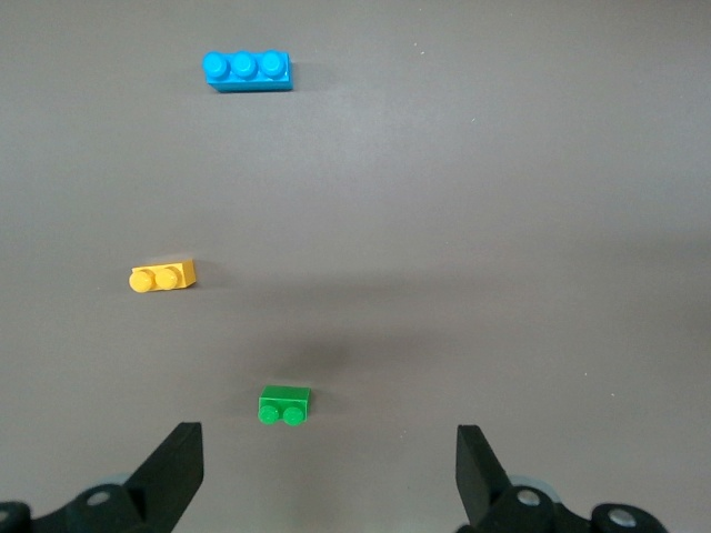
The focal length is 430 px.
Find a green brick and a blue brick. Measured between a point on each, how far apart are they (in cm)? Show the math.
Green brick: at (284, 404), depth ≈ 56.1 cm
Blue brick: at (242, 71), depth ≈ 48.0 cm
Difference across the image ≈ 40.0 cm
Depth difference = 56.1 - 48.0 = 8.1 cm
Distance = sqrt(difference across the image^2 + depth difference^2) = sqrt(40.0^2 + 8.1^2) = 40.8 cm
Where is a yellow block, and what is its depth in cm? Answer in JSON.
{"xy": [169, 277], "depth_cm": 51.6}
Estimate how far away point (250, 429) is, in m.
0.611
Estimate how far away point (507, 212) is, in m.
0.563
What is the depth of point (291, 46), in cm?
52.0
